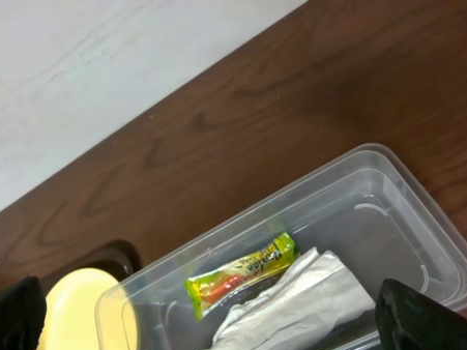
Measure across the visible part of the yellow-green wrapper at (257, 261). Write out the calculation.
Real size ≈ 12.7 cm
Endpoints: (191, 300), (294, 241)
Size in pixels = √((294 − 191)² + (300 − 241)²) = 119 px
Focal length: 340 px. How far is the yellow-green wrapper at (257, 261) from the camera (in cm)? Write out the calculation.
Distance = focal length × real size ÷ size in pixels = 340 × 12.7 ÷ 119 = 36.3 cm
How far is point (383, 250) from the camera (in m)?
0.326
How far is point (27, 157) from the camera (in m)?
0.550
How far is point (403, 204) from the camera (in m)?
0.330
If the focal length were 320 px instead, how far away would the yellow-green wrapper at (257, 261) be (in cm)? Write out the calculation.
Distance = focal length × real size ÷ size in pixels = 320 × 12.7 ÷ 119 = 34.2 cm
